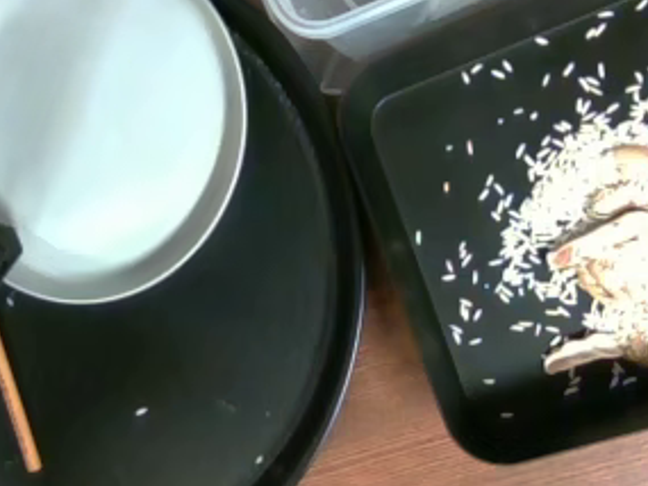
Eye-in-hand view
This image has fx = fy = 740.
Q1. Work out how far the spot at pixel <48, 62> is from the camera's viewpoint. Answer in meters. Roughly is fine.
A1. 0.39m

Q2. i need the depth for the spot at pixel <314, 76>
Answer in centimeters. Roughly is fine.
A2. 37cm

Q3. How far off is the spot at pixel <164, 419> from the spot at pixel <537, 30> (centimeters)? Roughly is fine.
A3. 27cm

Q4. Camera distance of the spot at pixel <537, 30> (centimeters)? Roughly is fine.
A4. 36cm

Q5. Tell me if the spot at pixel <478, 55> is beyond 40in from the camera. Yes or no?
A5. no

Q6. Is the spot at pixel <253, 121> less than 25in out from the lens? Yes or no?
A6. yes

